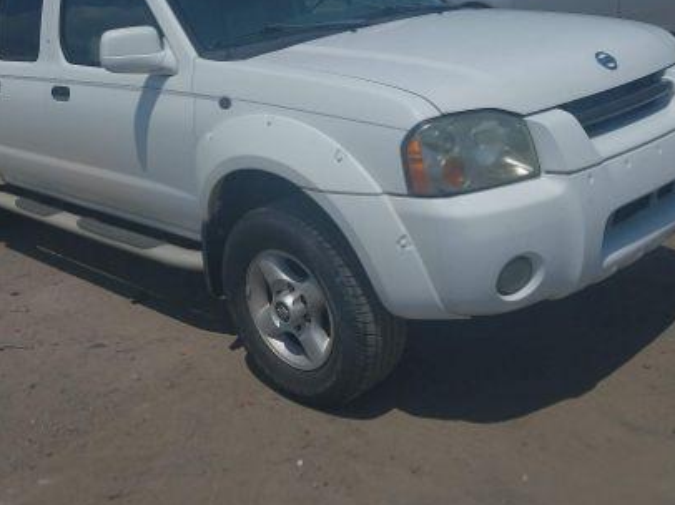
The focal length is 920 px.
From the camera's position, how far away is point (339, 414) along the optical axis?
3.75 meters

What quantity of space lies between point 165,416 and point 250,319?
54 centimetres

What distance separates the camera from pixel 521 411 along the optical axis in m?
3.66

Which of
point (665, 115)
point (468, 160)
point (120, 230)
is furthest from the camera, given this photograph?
point (120, 230)

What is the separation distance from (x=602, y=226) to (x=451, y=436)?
967 millimetres

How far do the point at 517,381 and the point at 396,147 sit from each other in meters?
1.30

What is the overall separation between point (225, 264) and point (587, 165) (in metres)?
1.51

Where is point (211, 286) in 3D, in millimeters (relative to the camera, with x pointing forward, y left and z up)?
(4049, 556, -151)

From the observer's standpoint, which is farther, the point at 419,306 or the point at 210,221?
the point at 210,221

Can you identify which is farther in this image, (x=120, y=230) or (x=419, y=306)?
(x=120, y=230)

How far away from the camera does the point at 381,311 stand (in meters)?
3.40

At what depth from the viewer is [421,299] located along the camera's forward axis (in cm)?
319

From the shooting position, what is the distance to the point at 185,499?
3300 mm

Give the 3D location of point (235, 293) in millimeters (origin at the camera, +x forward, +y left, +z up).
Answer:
(3874, 433, -172)

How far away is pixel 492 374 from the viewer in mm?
3948

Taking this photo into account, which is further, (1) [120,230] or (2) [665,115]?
(1) [120,230]

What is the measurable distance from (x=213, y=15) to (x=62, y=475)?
207cm

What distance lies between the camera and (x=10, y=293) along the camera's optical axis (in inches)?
216

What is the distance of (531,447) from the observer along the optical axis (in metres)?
3.42

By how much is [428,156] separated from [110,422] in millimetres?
1806

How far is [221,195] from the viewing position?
12.6 ft

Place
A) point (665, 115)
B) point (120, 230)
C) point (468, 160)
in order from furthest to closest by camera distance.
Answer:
1. point (120, 230)
2. point (665, 115)
3. point (468, 160)

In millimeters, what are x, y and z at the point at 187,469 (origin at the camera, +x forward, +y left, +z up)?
(3475, 567, -814)
